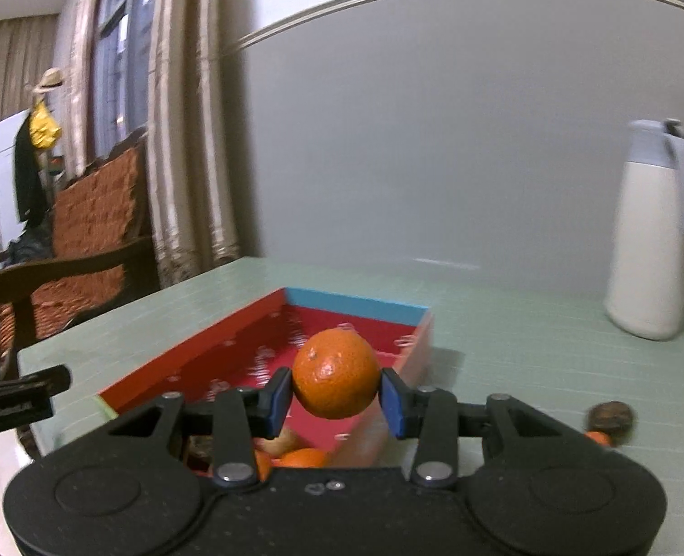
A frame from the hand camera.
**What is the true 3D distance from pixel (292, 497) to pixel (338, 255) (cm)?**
around 65 centimeters

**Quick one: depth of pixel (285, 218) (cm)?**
around 74 centimeters

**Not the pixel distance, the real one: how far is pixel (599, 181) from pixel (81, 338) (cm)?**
around 81 centimeters

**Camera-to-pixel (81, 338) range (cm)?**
around 38 centimeters

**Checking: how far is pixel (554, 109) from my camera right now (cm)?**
around 39 centimeters

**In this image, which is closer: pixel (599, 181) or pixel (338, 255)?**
pixel (599, 181)

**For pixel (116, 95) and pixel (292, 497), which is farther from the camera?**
pixel (116, 95)

